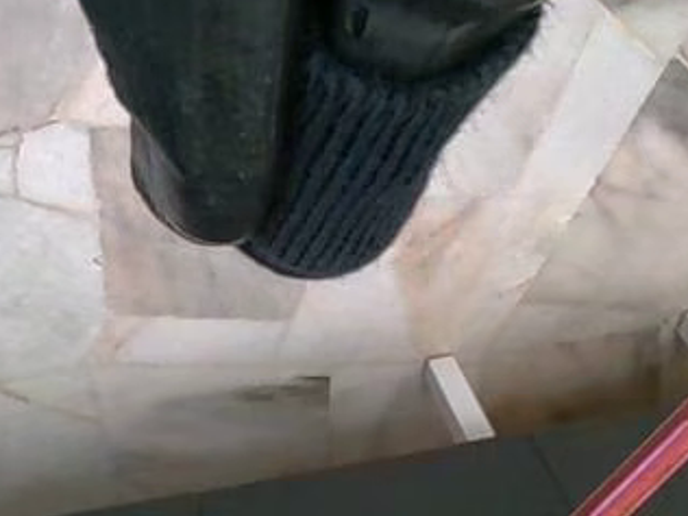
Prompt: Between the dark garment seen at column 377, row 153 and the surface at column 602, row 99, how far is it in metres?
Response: approximately 0.835 m

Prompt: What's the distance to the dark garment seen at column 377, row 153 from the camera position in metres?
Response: approximately 0.072 m

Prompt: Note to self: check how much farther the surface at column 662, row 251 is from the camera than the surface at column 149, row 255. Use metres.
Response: approximately 0.214 m

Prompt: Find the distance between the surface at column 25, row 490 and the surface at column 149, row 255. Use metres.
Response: approximately 0.327 m

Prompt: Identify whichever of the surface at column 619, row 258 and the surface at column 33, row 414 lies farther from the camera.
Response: the surface at column 619, row 258

